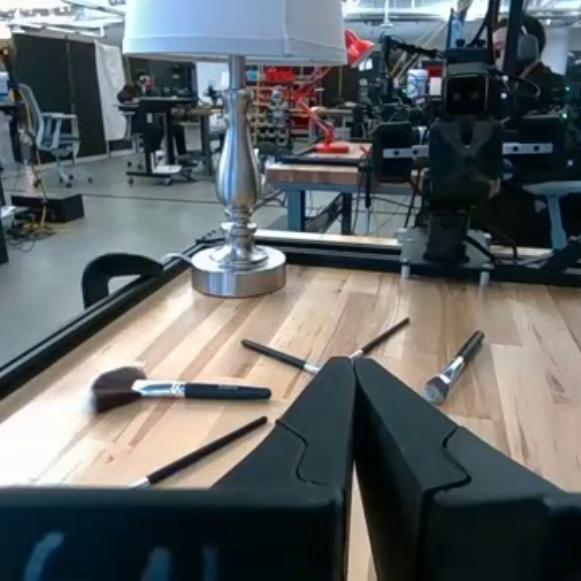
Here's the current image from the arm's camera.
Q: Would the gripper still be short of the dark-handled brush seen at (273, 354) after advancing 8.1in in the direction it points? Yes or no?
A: Yes
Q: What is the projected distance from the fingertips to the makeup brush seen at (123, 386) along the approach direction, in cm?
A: 26.3cm
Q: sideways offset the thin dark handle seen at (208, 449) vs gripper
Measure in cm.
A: Left: 7.9cm
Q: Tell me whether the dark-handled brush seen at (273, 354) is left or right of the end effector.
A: Left
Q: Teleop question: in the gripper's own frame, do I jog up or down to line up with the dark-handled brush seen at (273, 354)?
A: Down
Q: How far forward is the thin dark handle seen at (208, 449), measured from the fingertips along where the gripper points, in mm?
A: 193mm
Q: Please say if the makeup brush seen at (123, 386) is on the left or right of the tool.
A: Left
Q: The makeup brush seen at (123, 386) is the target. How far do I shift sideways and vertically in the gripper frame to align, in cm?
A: Left: 15.9cm and down: 15.2cm
